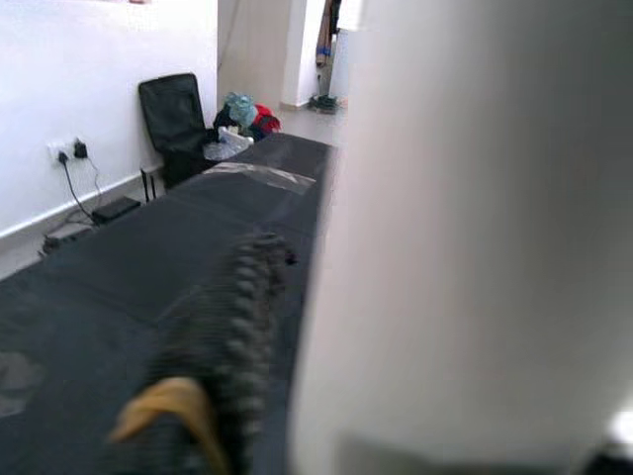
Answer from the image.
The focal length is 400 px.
Query: Would you say the point at (464, 109) or the point at (418, 441) is farther from the camera? Answer in a sentence.
Result: That would be the point at (418, 441).
Query: How far back from the lens is the white leg @ (474, 238)? In inches, please. Tell me briefly.
Result: Looks like 2.6 inches.
Query: The point at (524, 422) is less than 1.3 inches from camera, true? Yes or no?
Result: no
